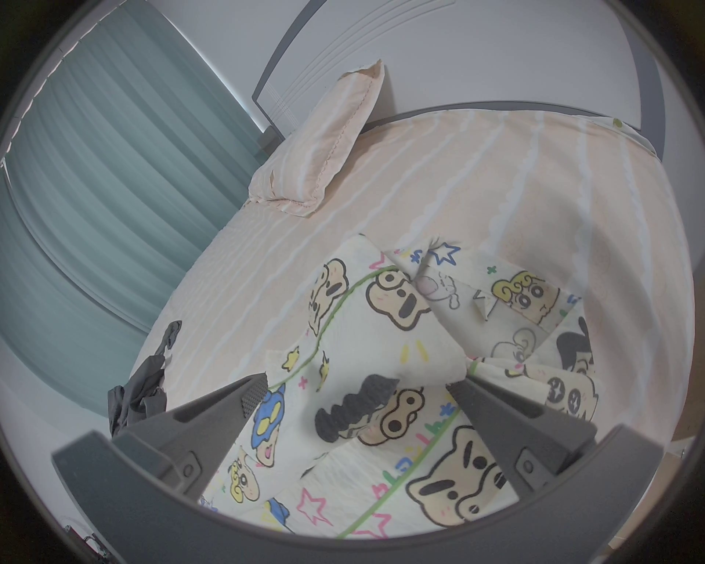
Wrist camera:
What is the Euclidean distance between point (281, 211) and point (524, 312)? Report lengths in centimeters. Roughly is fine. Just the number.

48

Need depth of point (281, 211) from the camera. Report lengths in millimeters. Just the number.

432

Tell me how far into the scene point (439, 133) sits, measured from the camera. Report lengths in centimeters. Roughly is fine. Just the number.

30

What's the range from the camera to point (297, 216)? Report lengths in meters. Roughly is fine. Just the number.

0.36

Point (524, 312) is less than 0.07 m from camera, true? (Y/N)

N.

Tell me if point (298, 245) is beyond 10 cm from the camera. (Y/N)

Y.

